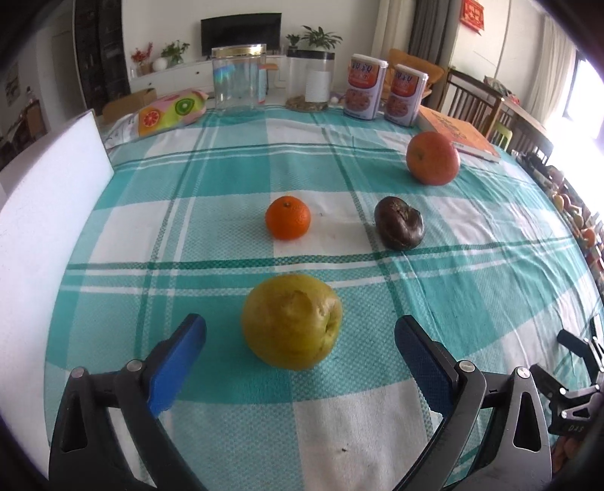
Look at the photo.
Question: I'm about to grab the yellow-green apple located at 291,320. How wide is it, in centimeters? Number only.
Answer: 4.9

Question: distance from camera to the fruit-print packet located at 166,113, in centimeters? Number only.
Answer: 28.3

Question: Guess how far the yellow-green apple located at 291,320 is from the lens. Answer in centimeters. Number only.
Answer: 9.6

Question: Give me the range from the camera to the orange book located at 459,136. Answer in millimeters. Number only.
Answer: 341

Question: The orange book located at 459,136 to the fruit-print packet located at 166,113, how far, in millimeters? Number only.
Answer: 534

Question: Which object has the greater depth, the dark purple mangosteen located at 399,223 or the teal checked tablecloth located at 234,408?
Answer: dark purple mangosteen

